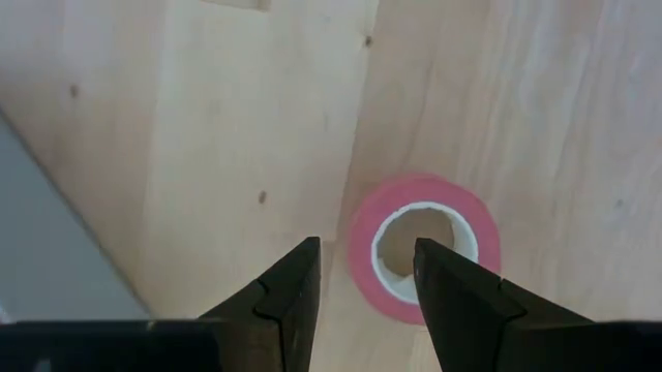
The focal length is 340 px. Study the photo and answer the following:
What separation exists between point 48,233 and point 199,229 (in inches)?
2.34

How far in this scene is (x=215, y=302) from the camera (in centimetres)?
16.4

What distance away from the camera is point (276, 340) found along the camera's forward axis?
57 millimetres

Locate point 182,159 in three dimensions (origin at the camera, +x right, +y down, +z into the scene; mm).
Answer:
(-71, -14, 156)

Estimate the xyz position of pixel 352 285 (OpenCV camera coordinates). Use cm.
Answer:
(0.9, 4.6, 16.1)

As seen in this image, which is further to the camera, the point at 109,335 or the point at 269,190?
the point at 269,190

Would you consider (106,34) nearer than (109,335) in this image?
No

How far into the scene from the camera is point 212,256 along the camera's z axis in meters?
0.16

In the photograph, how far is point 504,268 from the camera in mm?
157

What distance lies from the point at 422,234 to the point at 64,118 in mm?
177

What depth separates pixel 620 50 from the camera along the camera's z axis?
0.14m

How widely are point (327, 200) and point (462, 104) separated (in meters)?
0.07

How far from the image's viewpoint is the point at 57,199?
156 millimetres

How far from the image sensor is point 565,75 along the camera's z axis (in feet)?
0.48

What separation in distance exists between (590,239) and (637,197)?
0.03 meters

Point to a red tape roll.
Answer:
(478,215)

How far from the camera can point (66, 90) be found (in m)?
0.15
